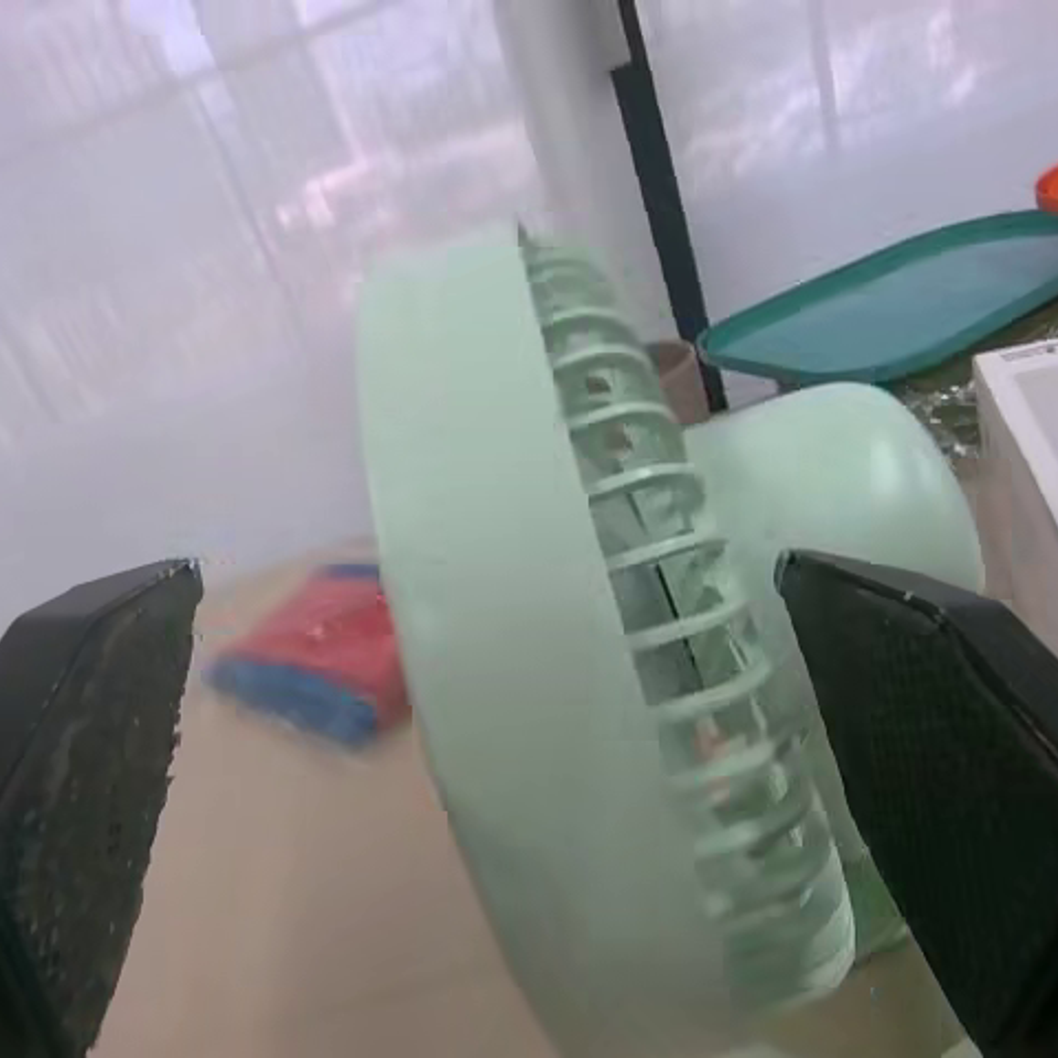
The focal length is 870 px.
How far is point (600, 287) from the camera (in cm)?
10.8
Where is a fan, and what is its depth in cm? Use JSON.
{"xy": [631, 759], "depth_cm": 8.2}
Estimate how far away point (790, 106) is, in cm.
67.9
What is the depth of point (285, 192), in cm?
65.9
